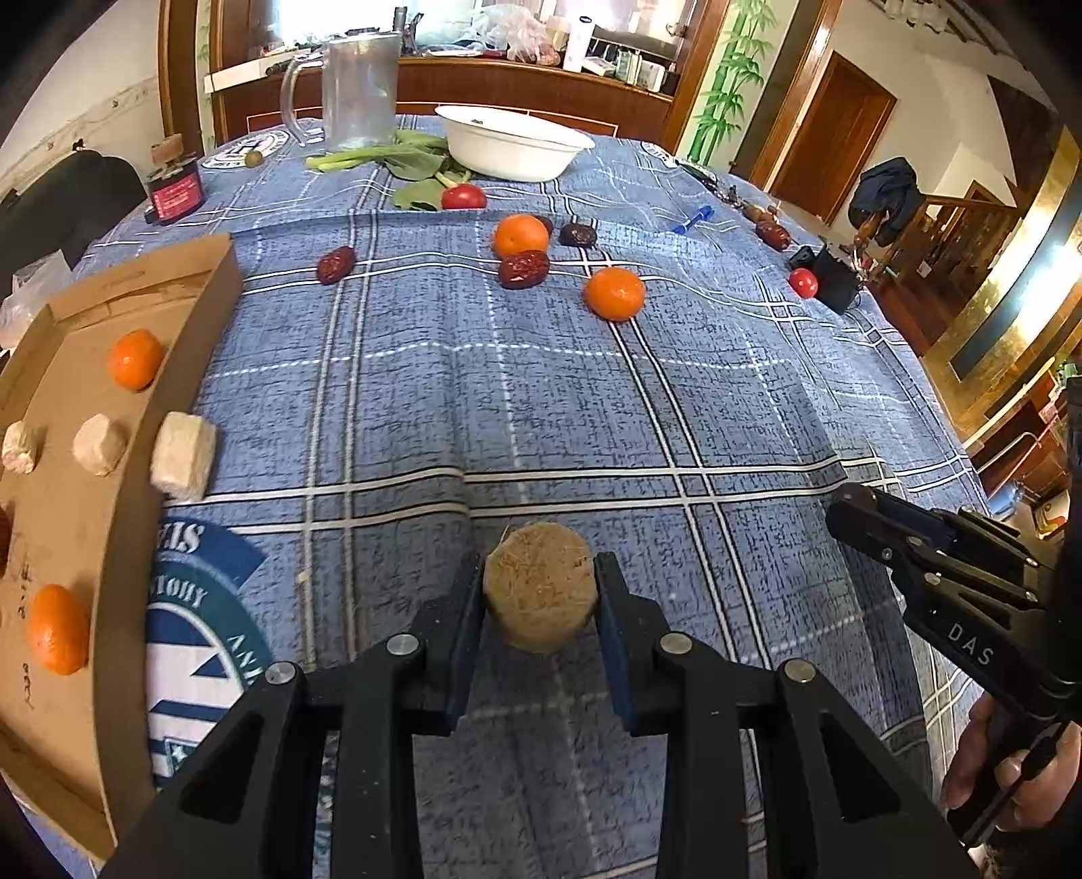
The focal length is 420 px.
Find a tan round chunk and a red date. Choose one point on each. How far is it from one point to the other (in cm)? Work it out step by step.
Tan round chunk: at (539, 575), depth ~ 10.3 cm
Red date: at (524, 270), depth ~ 21.9 cm
Difference across the image ~ 13.6 cm
Depth difference = 21.9 - 10.3 = 11.6 cm
Distance = sqrt(difference across the image**2 + depth difference**2) = sqrt(13.6**2 + 11.6**2) = 17.9 cm
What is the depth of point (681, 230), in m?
0.323
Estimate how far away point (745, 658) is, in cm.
13.6
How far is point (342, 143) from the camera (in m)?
0.300
